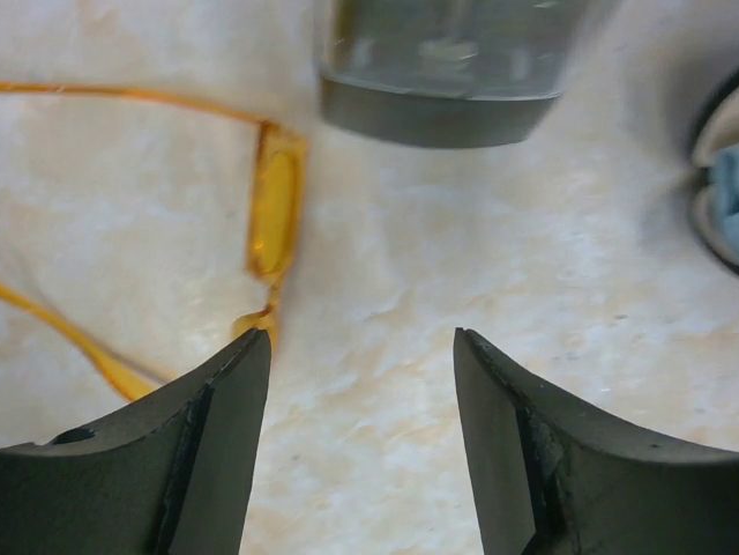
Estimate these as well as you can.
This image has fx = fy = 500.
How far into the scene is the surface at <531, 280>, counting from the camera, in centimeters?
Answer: About 23.0 cm
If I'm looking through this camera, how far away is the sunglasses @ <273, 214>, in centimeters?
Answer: About 20.2 cm
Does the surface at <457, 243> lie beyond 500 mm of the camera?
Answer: Nope
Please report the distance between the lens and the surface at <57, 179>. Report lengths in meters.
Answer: About 0.232 m
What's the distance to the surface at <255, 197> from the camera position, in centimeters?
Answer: About 18.9 cm
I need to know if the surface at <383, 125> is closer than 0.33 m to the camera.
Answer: Yep
